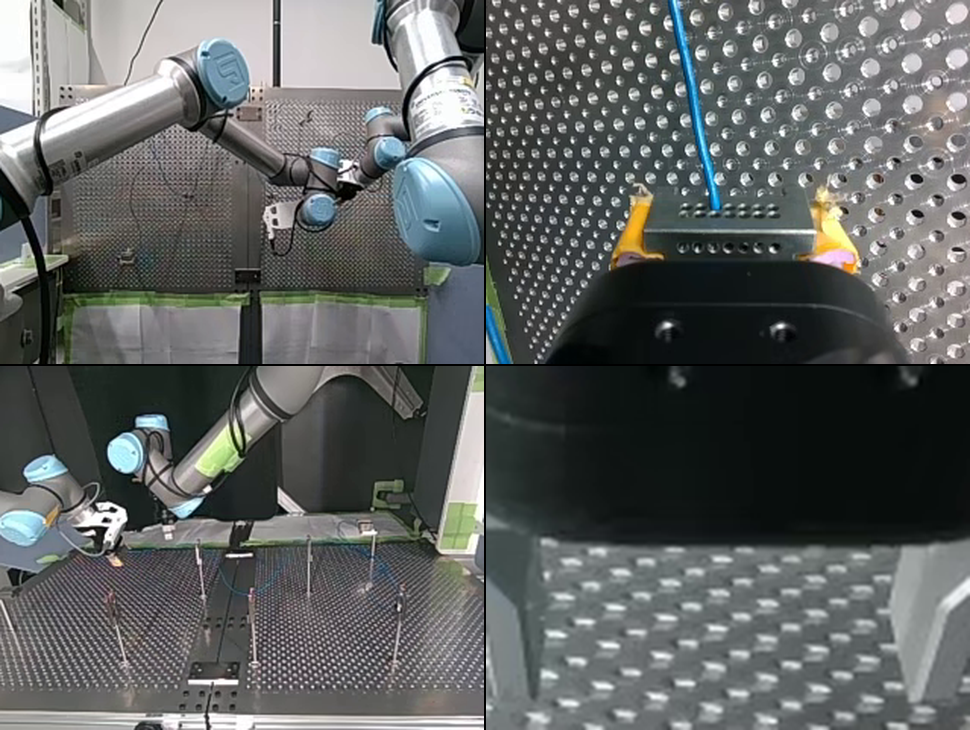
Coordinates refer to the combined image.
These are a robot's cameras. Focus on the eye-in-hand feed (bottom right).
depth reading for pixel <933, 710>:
0.395 m.
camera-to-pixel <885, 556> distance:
0.458 m.
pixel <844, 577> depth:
0.441 m.
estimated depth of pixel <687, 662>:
0.384 m.
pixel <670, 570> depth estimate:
0.421 m.
